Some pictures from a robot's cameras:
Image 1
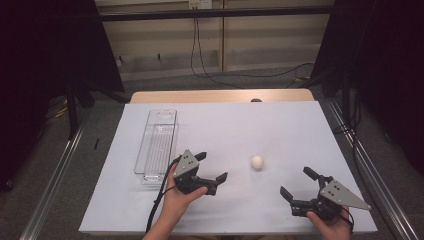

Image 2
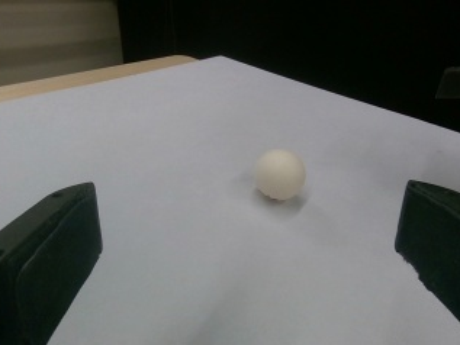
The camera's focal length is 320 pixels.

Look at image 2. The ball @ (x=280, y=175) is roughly 1.5 inches across.
